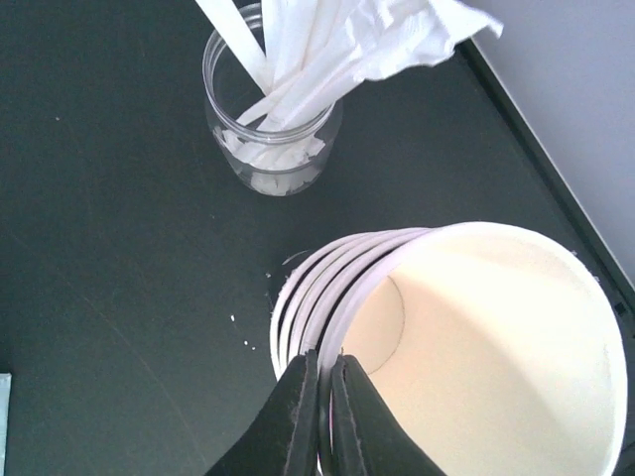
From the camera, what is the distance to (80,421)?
276 millimetres

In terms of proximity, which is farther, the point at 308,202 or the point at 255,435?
the point at 308,202

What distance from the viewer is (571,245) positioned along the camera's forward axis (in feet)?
1.021

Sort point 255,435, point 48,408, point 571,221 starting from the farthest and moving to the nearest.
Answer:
point 571,221, point 48,408, point 255,435

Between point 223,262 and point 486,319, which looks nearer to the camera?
point 486,319

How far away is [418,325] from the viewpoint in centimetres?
19.0

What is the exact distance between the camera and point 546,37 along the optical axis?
29.4cm

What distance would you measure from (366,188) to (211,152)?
122 mm

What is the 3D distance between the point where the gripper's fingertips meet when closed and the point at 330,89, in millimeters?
86

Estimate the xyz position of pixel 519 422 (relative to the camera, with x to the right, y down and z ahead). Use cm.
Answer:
(7.1, 6.3, 13.3)

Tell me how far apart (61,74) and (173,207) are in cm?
13.3

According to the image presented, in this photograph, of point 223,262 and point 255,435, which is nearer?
point 255,435

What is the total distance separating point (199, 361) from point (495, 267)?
0.734 ft

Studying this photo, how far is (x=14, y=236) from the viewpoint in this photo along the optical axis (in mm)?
281

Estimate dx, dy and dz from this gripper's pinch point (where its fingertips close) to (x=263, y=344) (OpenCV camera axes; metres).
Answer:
(-0.040, 0.045, 0.193)

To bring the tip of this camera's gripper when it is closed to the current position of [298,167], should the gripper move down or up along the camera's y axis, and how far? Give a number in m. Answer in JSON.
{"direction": "up", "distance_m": 0.074}

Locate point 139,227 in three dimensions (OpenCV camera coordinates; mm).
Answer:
(-129, -9, 288)

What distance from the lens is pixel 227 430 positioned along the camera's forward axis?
0.283 meters

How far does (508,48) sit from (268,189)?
0.799 ft

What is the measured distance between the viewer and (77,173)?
28.7 centimetres

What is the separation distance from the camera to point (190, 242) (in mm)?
290

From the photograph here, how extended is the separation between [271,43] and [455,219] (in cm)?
19.7

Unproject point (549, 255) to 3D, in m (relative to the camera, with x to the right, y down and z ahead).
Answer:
(0.068, 0.005, 0.111)

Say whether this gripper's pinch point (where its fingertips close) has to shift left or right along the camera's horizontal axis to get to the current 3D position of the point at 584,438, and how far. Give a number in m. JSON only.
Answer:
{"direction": "right", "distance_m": 0.079}

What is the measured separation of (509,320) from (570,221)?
0.238 meters

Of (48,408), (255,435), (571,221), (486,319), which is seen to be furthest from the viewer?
(571,221)

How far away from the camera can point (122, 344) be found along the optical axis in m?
0.282
